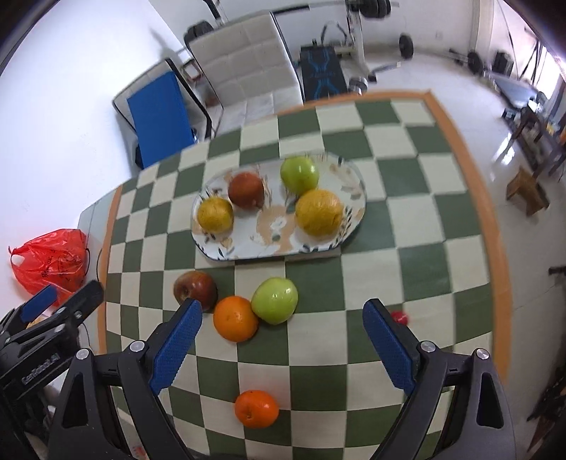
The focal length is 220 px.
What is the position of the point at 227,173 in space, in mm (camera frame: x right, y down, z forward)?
(-93, -117, 362)

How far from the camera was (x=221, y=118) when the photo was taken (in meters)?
0.922

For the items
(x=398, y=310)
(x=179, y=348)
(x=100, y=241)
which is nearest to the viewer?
(x=179, y=348)

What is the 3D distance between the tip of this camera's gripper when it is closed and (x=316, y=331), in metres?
0.175

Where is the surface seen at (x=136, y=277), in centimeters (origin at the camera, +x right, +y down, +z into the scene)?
(-31.9, 8.1, 39.9)

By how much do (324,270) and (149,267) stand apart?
347 mm

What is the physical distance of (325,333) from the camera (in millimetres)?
271

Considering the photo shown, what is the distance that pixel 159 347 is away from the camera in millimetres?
69

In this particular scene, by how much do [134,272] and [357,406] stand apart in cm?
49.4

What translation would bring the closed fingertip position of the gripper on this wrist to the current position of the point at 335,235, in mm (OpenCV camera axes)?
(72, -43, 155)

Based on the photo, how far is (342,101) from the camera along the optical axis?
1.220 feet

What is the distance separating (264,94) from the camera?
889 millimetres

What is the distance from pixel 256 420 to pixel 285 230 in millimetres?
275

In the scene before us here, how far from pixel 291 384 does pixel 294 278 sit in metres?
0.157

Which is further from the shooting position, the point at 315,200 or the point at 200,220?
the point at 200,220

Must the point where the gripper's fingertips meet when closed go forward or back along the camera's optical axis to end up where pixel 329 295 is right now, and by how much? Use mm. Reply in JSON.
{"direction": "forward", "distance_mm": 154}

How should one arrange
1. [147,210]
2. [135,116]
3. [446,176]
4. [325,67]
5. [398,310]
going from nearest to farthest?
[398,310] < [446,176] < [147,210] < [135,116] < [325,67]

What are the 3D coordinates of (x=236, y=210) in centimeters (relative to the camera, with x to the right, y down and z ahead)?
(-7.4, -4.9, 35.5)

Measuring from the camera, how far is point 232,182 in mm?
312

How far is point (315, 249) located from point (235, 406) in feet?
0.811

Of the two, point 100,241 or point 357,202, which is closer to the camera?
point 357,202

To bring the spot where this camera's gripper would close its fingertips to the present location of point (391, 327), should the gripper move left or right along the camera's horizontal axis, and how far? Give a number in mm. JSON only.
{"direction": "right", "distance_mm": 47}

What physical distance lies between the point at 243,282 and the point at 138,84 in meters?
1.114

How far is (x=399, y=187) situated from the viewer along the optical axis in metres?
0.295

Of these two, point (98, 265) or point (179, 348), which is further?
point (98, 265)

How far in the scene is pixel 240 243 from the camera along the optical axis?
333mm

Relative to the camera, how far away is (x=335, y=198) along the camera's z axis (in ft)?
0.867
